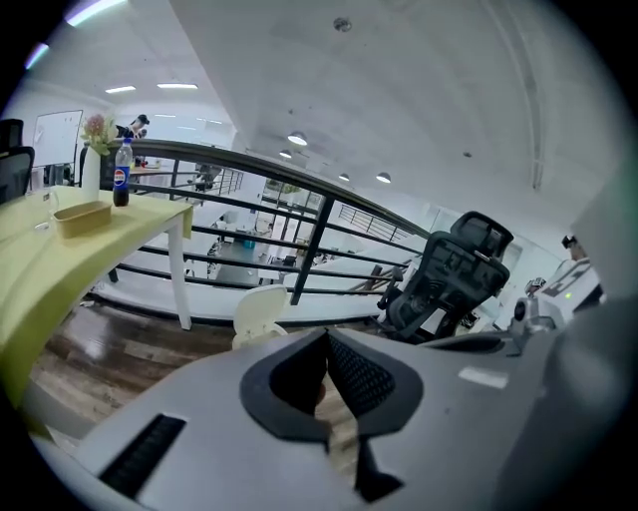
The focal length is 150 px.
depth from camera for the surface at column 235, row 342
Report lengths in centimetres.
About 46.0 cm
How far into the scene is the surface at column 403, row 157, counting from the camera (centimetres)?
About 391.2 cm
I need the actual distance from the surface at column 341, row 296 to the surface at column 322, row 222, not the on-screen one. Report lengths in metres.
About 0.858 m
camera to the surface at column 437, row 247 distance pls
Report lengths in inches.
About 26.0 in
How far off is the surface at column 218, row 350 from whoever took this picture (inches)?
About 27.2 in
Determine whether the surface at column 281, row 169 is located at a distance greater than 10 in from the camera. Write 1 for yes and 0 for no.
1
